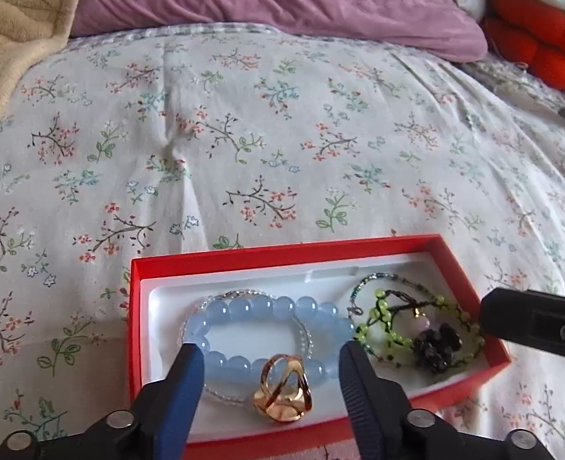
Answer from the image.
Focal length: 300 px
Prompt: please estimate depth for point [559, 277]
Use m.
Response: 0.262 metres, roughly.

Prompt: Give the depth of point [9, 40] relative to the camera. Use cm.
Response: The depth is 35.6 centimetres.

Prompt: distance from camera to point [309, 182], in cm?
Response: 29.3 centimetres or so.

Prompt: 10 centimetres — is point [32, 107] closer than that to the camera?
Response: No

